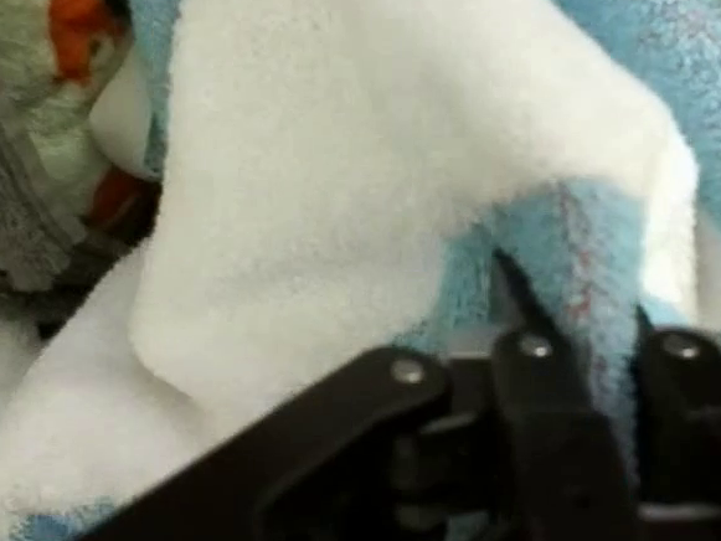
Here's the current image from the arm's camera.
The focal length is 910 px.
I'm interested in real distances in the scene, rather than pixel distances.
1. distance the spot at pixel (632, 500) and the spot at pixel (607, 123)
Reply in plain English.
Looks like 6.4 cm.
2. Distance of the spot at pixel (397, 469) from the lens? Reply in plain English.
About 12.2 cm.
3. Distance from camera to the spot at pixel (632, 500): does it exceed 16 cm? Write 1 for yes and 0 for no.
0
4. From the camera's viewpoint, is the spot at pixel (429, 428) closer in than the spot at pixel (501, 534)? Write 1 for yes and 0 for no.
0
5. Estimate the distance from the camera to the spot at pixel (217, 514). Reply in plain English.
The camera is 9.7 cm from the spot at pixel (217, 514).
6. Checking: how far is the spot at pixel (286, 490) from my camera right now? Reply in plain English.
10.0 cm.
